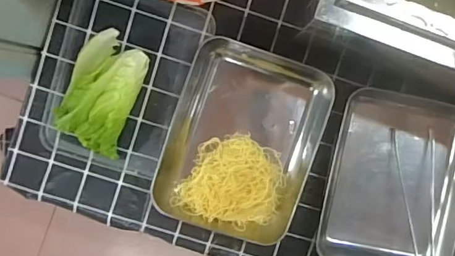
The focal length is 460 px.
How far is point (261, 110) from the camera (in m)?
0.634
